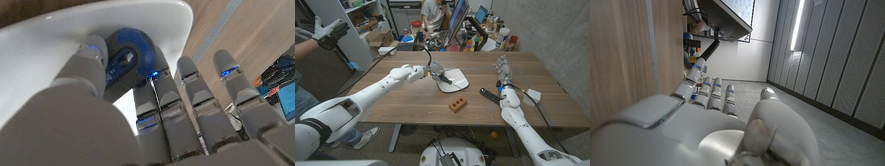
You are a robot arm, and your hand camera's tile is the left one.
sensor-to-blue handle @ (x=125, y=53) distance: 129 mm.
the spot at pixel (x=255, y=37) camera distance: 314 mm.
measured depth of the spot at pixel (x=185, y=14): 154 mm.
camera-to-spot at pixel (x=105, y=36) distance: 136 mm.
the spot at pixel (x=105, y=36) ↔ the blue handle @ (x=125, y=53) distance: 19 mm.
